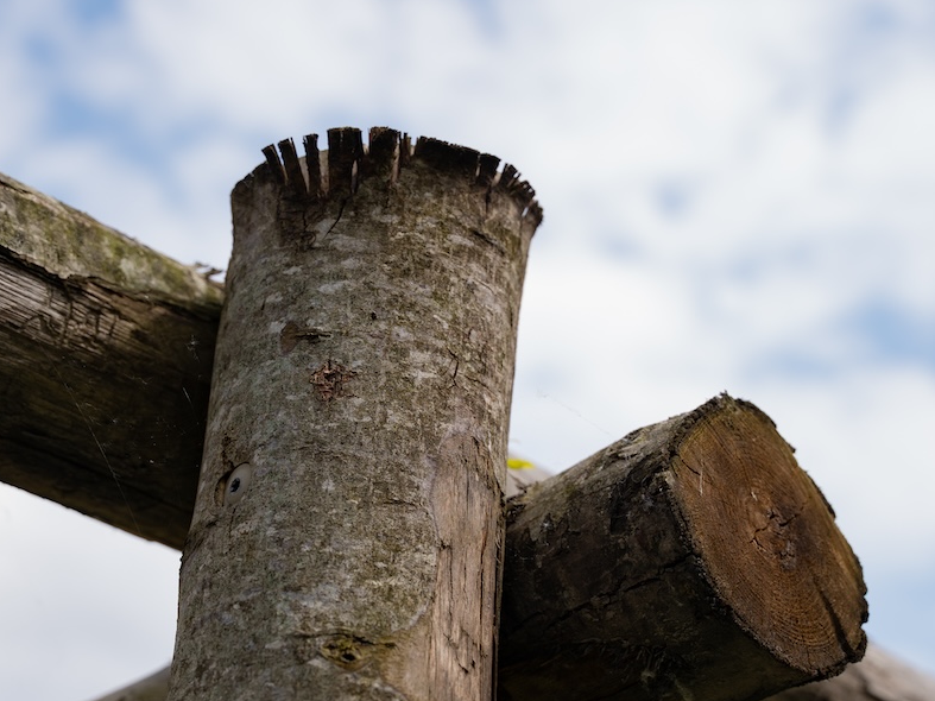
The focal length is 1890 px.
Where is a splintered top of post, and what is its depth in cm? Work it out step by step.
Pixel: (387, 166)
Edges: (250, 172), (529, 183)
Size in the image = √((529 − 250)² + (183 − 172)²) = 279 px
True size ≈ 11.5 cm
Depth = focal length × true size ÷ size in the image = 1890 × 11.5 ÷ 279 = 77.9 cm
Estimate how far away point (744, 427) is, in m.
0.740
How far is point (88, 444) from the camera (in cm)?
83.6
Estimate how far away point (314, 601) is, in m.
0.681
